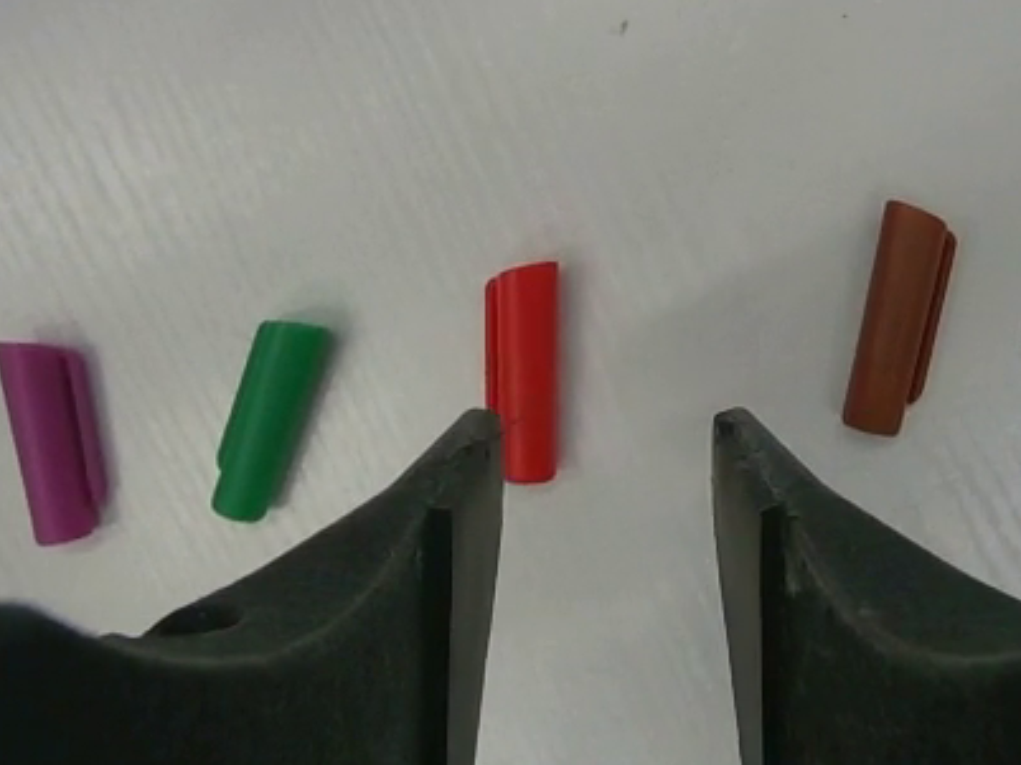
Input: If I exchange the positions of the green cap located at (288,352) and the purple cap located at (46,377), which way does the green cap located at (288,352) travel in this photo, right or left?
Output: Left.
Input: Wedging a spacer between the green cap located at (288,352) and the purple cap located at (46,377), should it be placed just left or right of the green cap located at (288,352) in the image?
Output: Left.
